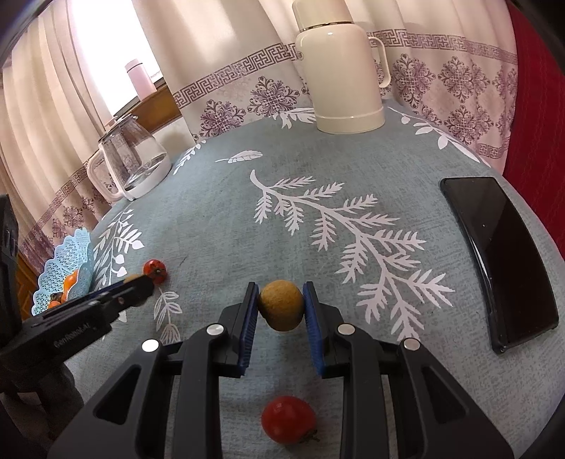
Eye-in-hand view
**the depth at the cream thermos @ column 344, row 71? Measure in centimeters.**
Roughly 23.8 centimeters.

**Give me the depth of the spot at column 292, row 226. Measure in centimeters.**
Roughly 19.5 centimeters.

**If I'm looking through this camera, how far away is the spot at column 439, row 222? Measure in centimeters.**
Roughly 14.5 centimeters.

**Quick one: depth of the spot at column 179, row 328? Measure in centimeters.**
Roughly 15.5 centimeters.

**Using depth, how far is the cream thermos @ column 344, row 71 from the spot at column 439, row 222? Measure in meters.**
Roughly 0.244 meters.

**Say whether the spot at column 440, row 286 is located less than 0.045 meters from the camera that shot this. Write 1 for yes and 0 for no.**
0

